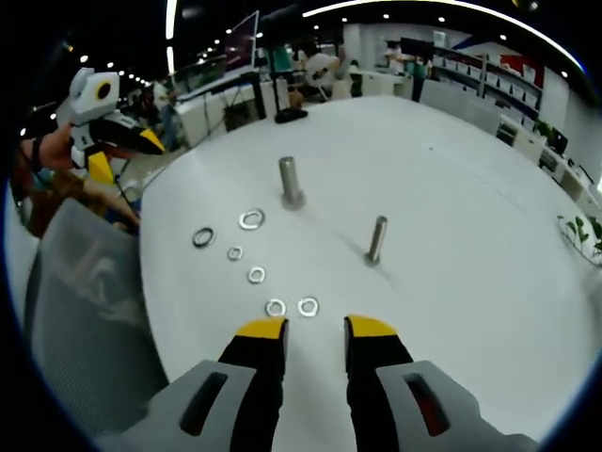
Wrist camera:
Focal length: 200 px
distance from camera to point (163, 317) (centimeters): 16.2
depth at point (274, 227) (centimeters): 23.9
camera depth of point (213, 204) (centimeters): 28.3
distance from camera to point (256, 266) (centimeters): 20.3
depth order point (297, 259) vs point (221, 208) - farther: point (221, 208)
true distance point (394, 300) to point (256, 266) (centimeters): 14.2
